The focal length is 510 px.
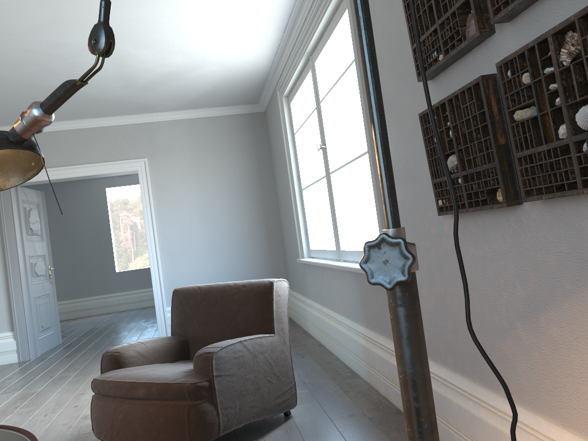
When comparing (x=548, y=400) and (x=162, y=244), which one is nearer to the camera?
(x=548, y=400)

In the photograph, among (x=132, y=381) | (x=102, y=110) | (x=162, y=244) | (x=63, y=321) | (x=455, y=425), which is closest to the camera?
(x=455, y=425)

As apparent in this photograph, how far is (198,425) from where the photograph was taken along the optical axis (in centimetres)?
227

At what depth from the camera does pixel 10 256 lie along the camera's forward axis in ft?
19.5

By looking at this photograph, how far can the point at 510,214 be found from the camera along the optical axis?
1641 mm

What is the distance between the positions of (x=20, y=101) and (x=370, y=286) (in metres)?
4.12

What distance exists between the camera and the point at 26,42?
3838 mm

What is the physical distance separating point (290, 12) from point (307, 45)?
12.1 inches

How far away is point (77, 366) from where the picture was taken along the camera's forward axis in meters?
5.16

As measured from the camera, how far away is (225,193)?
6427mm

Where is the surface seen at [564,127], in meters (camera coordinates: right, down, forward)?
(0.67, -0.22, 1.26)

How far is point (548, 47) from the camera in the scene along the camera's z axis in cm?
131

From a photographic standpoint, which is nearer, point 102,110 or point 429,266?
point 429,266

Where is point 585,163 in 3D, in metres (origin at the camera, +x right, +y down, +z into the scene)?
(0.70, -0.13, 1.22)

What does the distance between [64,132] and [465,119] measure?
18.4ft

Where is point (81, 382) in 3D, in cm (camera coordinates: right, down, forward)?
(-186, 144, 446)

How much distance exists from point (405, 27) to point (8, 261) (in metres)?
5.46

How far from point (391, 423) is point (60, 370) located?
12.5 ft

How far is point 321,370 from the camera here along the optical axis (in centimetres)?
378

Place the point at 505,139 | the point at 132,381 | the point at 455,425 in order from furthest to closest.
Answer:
the point at 132,381
the point at 455,425
the point at 505,139

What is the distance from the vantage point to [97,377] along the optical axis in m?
2.63

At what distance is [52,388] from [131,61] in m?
2.92

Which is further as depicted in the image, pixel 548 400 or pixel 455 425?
pixel 455 425
